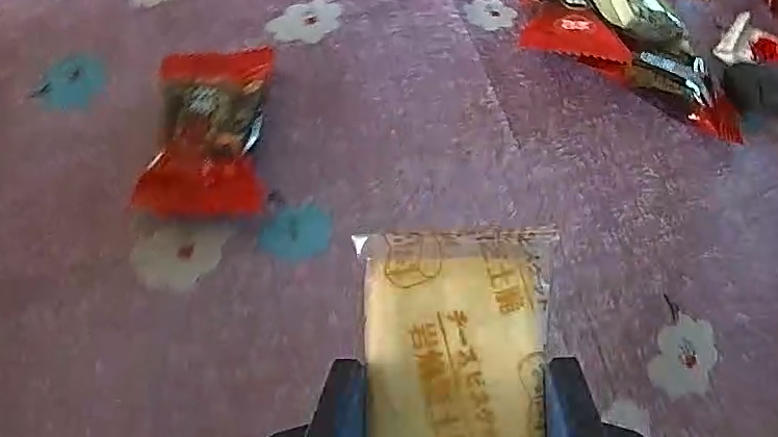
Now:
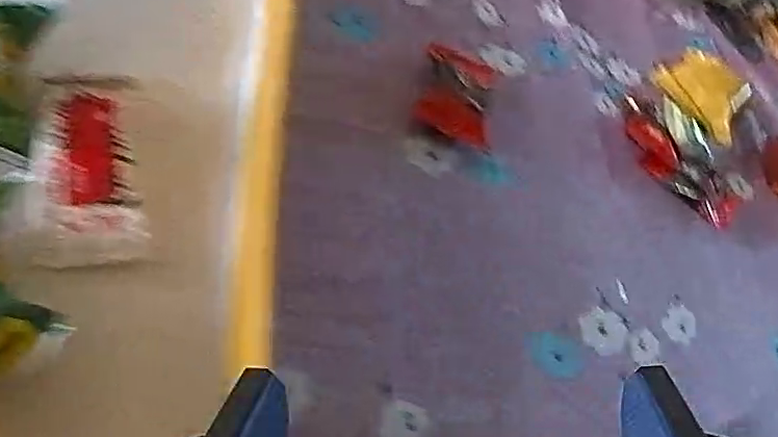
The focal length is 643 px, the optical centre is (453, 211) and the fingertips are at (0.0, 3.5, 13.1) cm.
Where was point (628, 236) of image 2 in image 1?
[565, 231]
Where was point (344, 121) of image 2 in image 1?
[49, 258]
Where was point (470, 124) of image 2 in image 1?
[223, 179]
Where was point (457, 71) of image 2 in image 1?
[203, 90]
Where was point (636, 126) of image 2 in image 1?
[548, 29]
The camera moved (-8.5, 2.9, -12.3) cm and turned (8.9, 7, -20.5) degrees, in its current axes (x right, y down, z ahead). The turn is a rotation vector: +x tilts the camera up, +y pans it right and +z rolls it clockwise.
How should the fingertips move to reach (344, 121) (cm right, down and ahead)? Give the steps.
In image 1: (49, 258)
Lens distortion: too large to triangulate
Depth ≈ 26.0 cm
Right of the camera = (x - centre x) × depth / focal length = (344 - 453) × 26.0 / 643 = -4.4 cm
Down from the camera = (y - centre y) × depth / focal length = (121 - 211) × 26.0 / 643 = -3.6 cm
Offset = (right, down, depth) - fingertips = (-4.4, -3.6, 26.0) - (0.0, 3.5, 13.1) = (-4.4, -7.1, 12.9) cm
Would closing now pinch that exact spot? no
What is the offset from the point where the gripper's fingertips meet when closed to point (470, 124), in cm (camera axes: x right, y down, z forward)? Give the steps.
In image 1: (223, 179)
Lens distortion: small
Corrected for the turn = (223, 179) rotated by (-8.9, -7, 20.5) degrees = (143, 181)
Disparity in x = 143 - 470 = -327 px
Pixels from centre = 143 - 453 = -310 px
Depth = (focal length × move right - pixels from centre × move ahead) / disparity = (643 × (-8.5) - (-310) × (-12.3)) / (-327) = (-5465.5 - 3813) / (-327) = -9278.5 / (-327) = 28.4 cm
Right of the camera = (x - centre x) × depth / focal length = (470 - 453) × 28.4 / 643 = 0.8 cm
Down from the camera = (y - centre y) × depth / focal length = (124 - 211) × 28.4 / 643 = -3.8 cm
Offset = (right, down, depth) - fingertips = (0.8, -3.8, 28.4) - (0.0, 3.5, 13.1) = (0.8, -7.3, 15.3) cm
Would closing now pinch that exact spot? no
